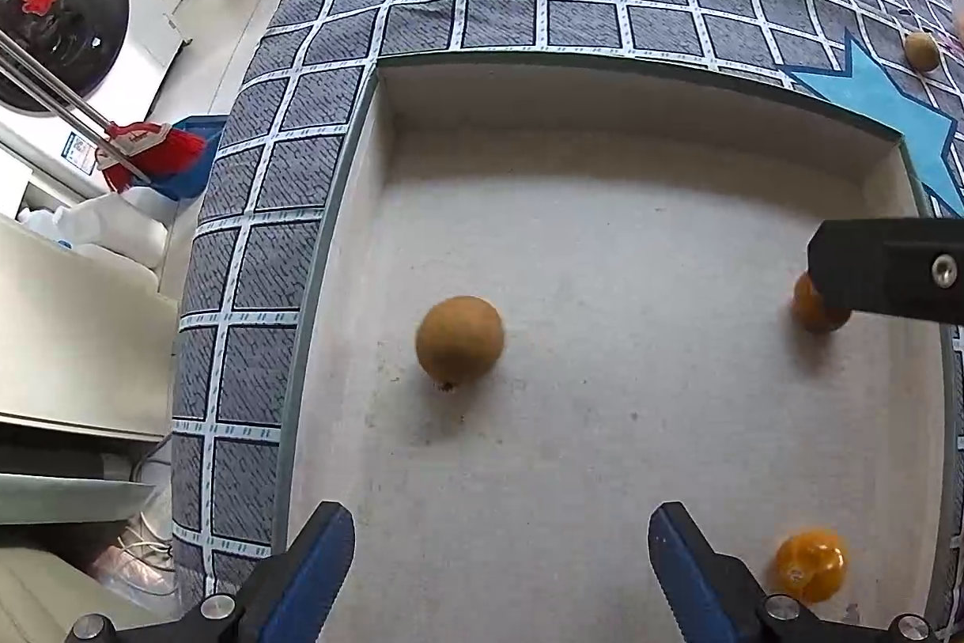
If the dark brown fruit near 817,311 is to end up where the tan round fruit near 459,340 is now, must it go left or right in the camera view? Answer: Left
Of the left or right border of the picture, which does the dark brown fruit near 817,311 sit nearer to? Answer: Right
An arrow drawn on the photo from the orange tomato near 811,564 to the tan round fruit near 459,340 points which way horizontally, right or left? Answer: Left
